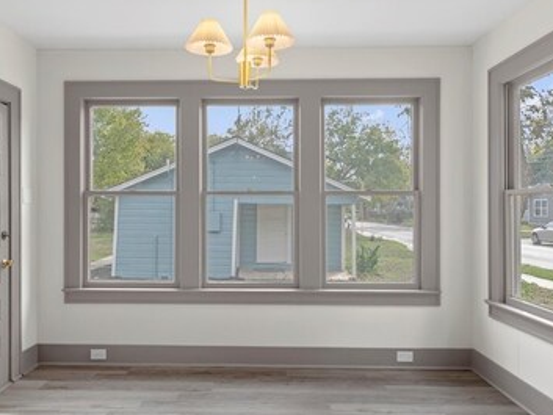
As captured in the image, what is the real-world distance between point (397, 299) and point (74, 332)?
264 centimetres

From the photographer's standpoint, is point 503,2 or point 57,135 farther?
point 57,135

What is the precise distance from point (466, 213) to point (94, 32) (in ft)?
10.4

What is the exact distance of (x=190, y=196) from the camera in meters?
4.44

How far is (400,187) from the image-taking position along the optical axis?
4.56m

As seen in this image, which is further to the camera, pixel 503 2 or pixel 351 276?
pixel 351 276

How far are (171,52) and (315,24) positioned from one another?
1243 millimetres

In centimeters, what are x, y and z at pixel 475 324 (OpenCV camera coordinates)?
(156, 93, 438)

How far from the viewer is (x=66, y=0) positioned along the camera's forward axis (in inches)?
134

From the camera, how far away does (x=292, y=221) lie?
4554mm

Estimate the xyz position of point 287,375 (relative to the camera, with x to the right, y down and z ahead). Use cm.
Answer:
(8, 130, 423)

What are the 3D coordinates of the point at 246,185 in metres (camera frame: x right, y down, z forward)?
(-0.25, -0.18, 4.55)

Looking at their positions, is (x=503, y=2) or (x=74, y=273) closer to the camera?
(x=503, y=2)

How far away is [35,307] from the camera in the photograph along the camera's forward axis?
434cm

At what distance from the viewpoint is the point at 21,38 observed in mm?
4076

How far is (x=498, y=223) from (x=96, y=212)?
3.14 meters

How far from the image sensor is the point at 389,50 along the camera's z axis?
14.5ft

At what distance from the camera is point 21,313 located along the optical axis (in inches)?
160

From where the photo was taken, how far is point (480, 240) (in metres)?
4.30

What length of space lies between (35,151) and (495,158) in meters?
3.52

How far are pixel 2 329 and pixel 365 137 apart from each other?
3.16 meters
